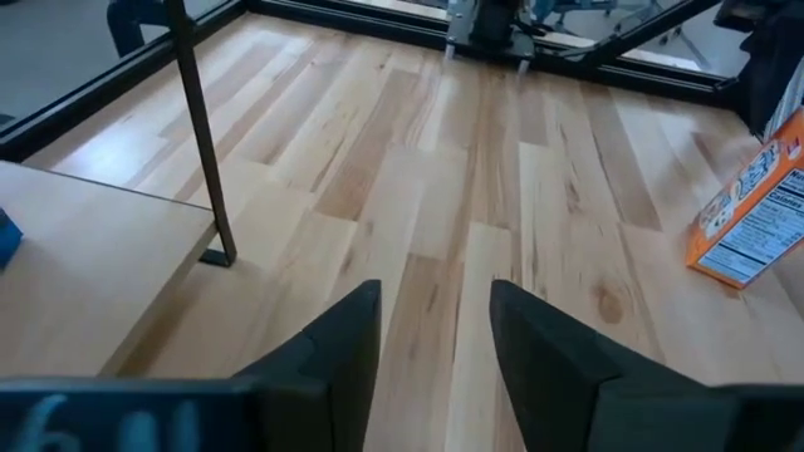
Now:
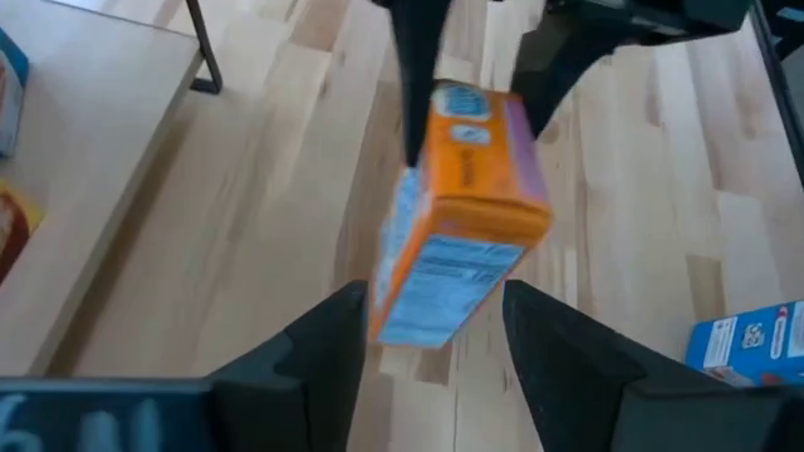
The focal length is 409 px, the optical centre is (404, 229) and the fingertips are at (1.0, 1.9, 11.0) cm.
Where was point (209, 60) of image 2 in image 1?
[222, 232]
